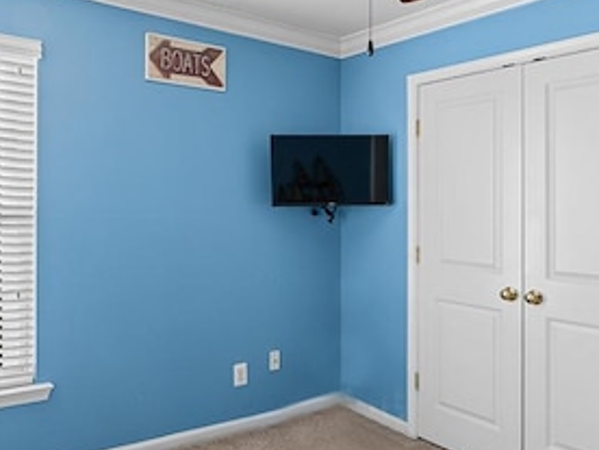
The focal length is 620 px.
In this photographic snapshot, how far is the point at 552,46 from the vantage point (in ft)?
10.1

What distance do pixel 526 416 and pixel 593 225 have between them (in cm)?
100

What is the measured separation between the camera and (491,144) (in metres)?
3.35

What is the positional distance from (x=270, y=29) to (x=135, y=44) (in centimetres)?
92

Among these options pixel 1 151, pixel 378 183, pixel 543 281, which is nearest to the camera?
pixel 1 151

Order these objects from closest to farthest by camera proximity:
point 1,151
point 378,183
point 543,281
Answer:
1. point 1,151
2. point 543,281
3. point 378,183

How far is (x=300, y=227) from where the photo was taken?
3.98 m

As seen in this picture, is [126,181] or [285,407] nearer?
[126,181]

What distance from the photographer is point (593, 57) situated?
293 cm

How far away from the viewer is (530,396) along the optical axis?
3.24 m

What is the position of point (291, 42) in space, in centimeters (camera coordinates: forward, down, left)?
(385, -115, 6)

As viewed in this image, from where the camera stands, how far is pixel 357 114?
408cm

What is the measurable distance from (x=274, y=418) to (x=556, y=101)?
2.37 metres

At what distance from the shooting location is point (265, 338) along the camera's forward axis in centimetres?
382

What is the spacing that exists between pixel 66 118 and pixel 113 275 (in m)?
0.83

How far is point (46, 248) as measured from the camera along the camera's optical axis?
286 centimetres

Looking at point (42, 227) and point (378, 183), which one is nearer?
point (42, 227)

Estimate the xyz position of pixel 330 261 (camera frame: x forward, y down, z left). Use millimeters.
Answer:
(4165, 234, -186)

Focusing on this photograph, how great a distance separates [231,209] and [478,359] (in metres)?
1.57

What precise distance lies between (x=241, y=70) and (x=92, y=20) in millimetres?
971

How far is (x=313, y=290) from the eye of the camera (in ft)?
13.4

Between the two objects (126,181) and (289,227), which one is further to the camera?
(289,227)

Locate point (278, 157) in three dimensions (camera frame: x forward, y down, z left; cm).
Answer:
(372, -41, 14)
